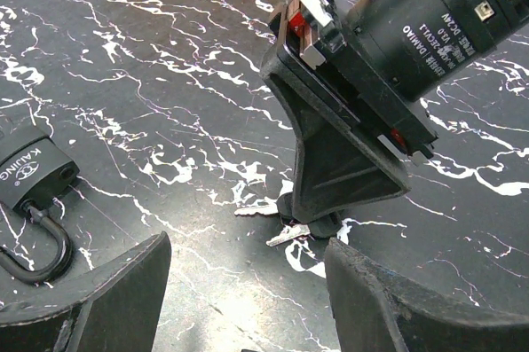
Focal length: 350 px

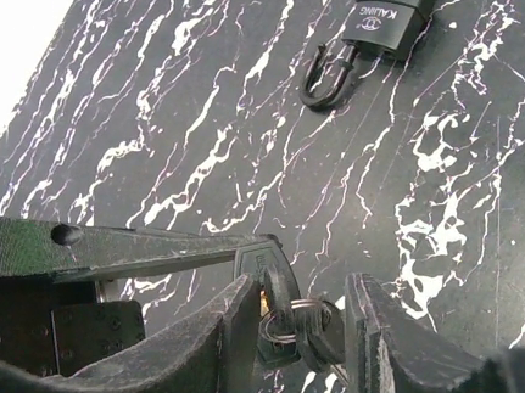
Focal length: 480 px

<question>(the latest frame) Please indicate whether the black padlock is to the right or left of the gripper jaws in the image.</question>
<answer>right</answer>
